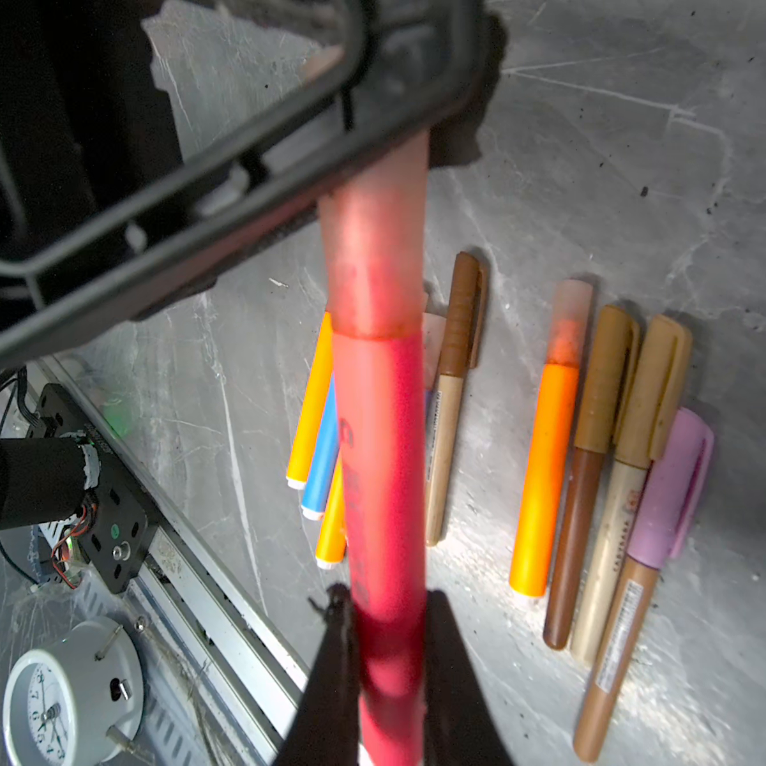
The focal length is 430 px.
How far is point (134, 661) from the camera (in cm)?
30.2
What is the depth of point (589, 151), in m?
0.20
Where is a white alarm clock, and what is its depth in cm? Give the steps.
Location: (76, 682)
Endpoints: (6, 691), (143, 691)
Apparent span = 143 - 6 = 137 px
Real span ≈ 9.3 cm
Distance from the camera = focal length * real span / apparent span = 430 * 9.3 / 137 = 29.2 cm
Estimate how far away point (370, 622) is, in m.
0.08
